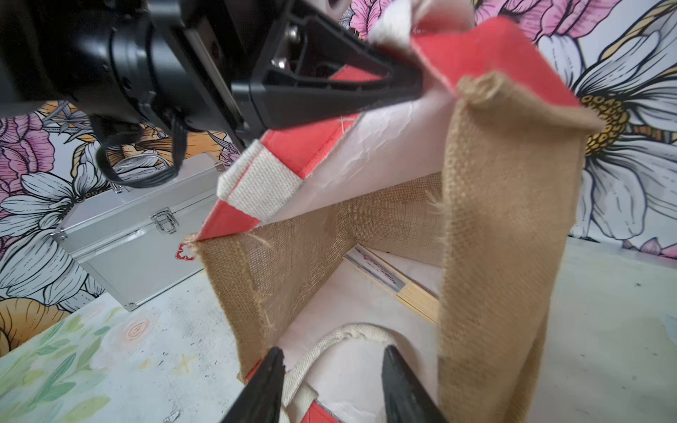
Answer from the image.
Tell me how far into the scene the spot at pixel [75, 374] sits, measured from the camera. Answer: 0.330 metres
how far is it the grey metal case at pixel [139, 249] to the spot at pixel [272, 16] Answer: 0.411 metres
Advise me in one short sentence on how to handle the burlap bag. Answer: Grip the fabric gently and hold the opening steady so that it doesn't fray or tip out what's inside.
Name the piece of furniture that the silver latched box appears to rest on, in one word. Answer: Table
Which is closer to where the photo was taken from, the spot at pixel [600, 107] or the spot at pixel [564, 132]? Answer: the spot at pixel [564, 132]
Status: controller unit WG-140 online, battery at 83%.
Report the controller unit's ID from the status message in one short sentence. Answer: The controller unit's ID is WG-140.
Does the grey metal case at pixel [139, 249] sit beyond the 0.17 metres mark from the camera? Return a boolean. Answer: true
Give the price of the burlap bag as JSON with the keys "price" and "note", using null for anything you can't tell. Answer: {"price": null, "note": "The price can't be told from the photo."}
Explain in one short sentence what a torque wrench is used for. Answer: A torque wrench is used to tighten bolts or nuts to a specified torque.
